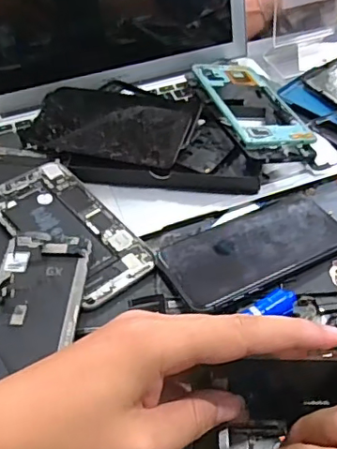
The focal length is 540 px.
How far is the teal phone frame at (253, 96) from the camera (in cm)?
55.3
